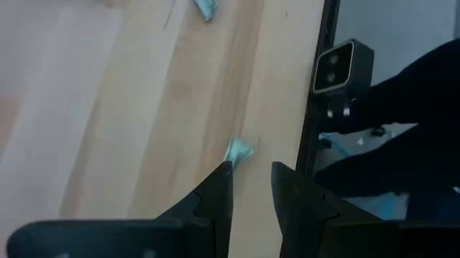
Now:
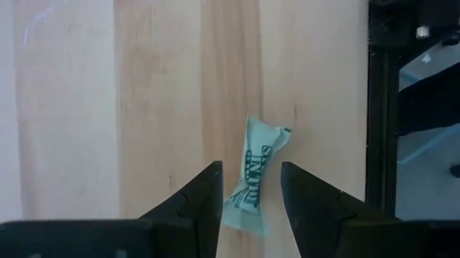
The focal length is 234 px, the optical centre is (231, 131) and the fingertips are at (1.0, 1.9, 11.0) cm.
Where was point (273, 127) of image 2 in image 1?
[246, 142]
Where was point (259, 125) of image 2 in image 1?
[238, 140]
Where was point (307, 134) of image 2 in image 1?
[263, 153]
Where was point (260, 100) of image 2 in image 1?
[241, 127]
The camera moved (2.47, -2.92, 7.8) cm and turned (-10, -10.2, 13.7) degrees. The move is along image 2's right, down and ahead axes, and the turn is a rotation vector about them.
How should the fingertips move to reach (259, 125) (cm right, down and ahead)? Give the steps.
In image 1: (238, 140)
Lens distortion: small
Without the rotation = (238, 140) rotated by (10, 10.2, -13.7) degrees = (277, 92)
Parallax in y = 92 - 125 = -33 px
Pixels from centre = 92 - 131 = -39 px
Depth = (focal length * move down - pixels from centre * move ahead) / parallax = (234 * (-2.92) - (-39) * 7.8) / (-33) = (-683.28 - (-304.2)) / (-33) = -379.08 / (-33) = 11.5 cm
Right of the camera = (x - centre x) * depth / focal length = (259 - 231) * 11.5 / 234 = 1.4 cm
Down from the camera = (y - centre y) * depth / focal length = (125 - 131) * 11.5 / 234 = -0.3 cm
Offset = (right, down, depth) - fingertips = (1.4, -0.3, 11.5) - (1.0, 1.9, 11.0) = (0.4, -2.2, 0.5) cm
Between the fingers? no
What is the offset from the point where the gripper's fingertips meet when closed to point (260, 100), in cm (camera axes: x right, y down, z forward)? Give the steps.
In image 1: (241, 127)
Lens distortion: small
Without the rotation = (241, 127) rotated by (10, 10.2, -13.7) degrees = (277, 78)
Parallax in y = 78 - 100 = -22 px
Pixels from centre = 78 - 131 = -53 px
Depth = (focal length * move down - pixels from centre * move ahead) / parallax = (234 * (-2.92) - (-53) * 7.8) / (-22) = (-683.28 - (-413.4)) / (-22) = -269.88 / (-22) = 12.3 cm
Right of the camera = (x - centre x) * depth / focal length = (260 - 231) * 12.3 / 234 = 1.5 cm
Down from the camera = (y - centre y) * depth / focal length = (100 - 131) * 12.3 / 234 = -1.6 cm
Offset = (right, down, depth) - fingertips = (1.5, -1.6, 12.3) - (1.0, 1.9, 11.0) = (0.5, -3.5, 1.3) cm
Between the fingers? no
